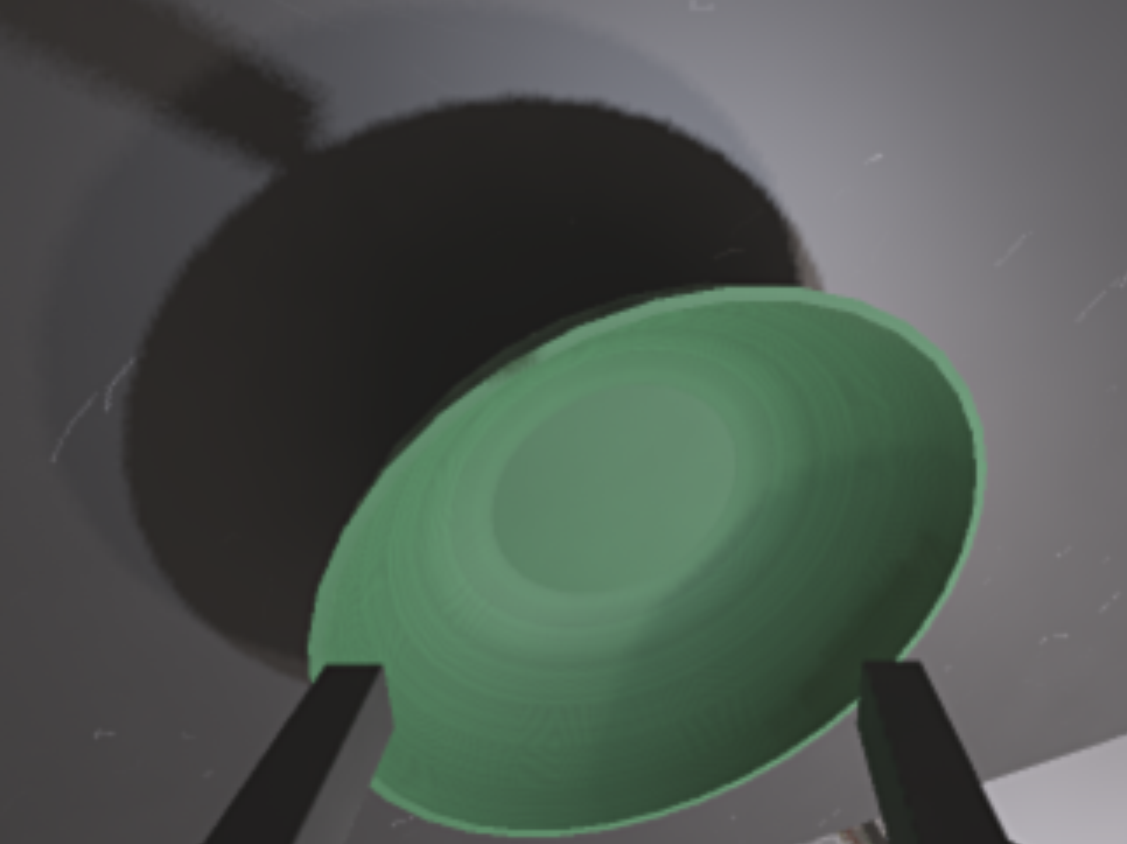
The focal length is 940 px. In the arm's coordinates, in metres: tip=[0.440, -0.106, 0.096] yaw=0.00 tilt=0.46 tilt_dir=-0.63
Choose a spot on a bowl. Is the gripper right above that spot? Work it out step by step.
Bowl: at (652, 555)
Spot straight below the gripper: (486, 391)
Gap right in the picture ≈ 0.046 m
Gap up in the picture ≈ -0.082 m
Picture right, in the arm's axes = (cos(yaw), sin(yaw)) = (cos(0.00), sin(0.00)) = (1.000, 0.000)
Picture up, in the arm's axes = (-sin(yaw), cos(yaw)) = (0.000, 1.000)
Move = gap right × picture right + gap up × picture up = 0.046 × (1.000, 0.000) + (-0.082) × (0.000, 1.000) = (0.046, -0.082) m
Goal = tip + move = (0.440, -0.106) + (0.046, -0.082) = (0.486, -0.188) m
Distance to move = √(0.046² + (-0.082)²) = 0.094 m
Lined up (within 0.02 m)? 0.094 ≥ 0.02, so no
